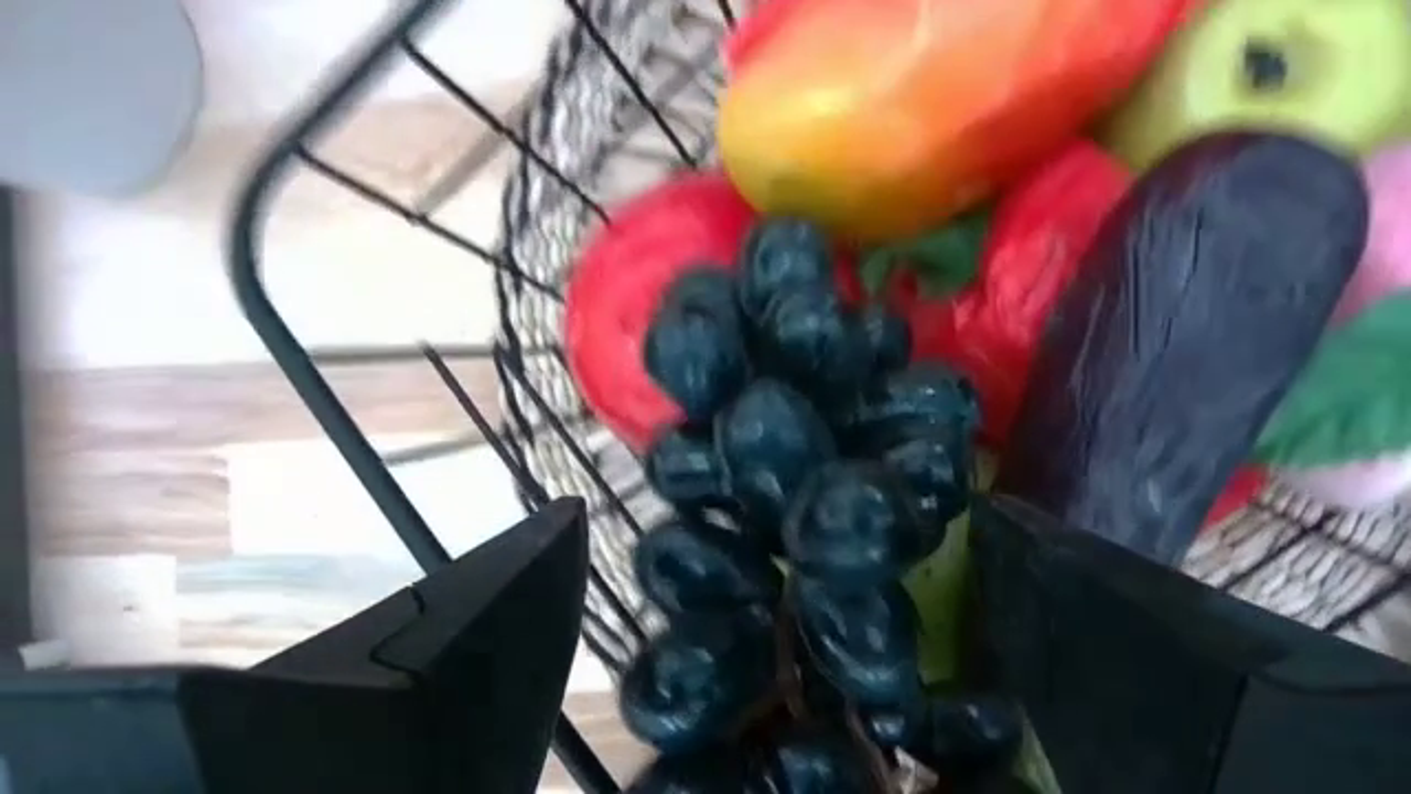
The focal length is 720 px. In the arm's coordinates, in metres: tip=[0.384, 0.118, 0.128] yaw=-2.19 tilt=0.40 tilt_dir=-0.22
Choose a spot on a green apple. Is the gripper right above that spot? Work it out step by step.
Green apple: pixel (1271, 65)
Spot straight below the gripper: (807, 466)
Offset right in the image ≈ 0.089 m
Offset up in the image ≈ 0.082 m
Image right, in the arm's axes = (cos(yaw), sin(yaw)) = (cos(-2.19), sin(-2.19)) = (-0.580, -0.814)
Image up, in the arm's axes = (-sin(yaw), cos(yaw)) = (0.814, -0.580)
Move = offset right · image right + offset up · image up = 0.089 · (-0.580, -0.814) + 0.082 · (0.814, -0.580) = (0.015, -0.120) m
Target = tip + move = (0.384, 0.118) + (0.015, -0.120) = (0.399, -0.002) m
Distance to move = √(0.015² + (-0.120)²) = 0.121 m
Lined up (within 0.02 m)? 0.121 ≥ 0.02, so no
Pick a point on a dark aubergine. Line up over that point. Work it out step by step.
Dark aubergine: pixel (1193, 312)
Spot straight below the gripper: (807, 466)
Offset right in the image ≈ 0.061 m
Offset up in the image ≈ 0.031 m
Image right, in the arm's axes = (cos(yaw), sin(yaw)) = (cos(-2.19), sin(-2.19)) = (-0.580, -0.814)
Image up, in the arm's axes = (-sin(yaw), cos(yaw)) = (0.814, -0.580)
Move = offset right · image right + offset up · image up = 0.061 · (-0.580, -0.814) + 0.031 · (0.814, -0.580) = (-0.010, -0.068) m
Target = tip + move = (0.384, 0.118) + (-0.010, -0.068) = (0.374, 0.050) m
Distance to move = √((-0.010)² + (-0.068)²) = 0.069 m
Lined up already (within 0.02 m)? 0.069 ≥ 0.02, so no
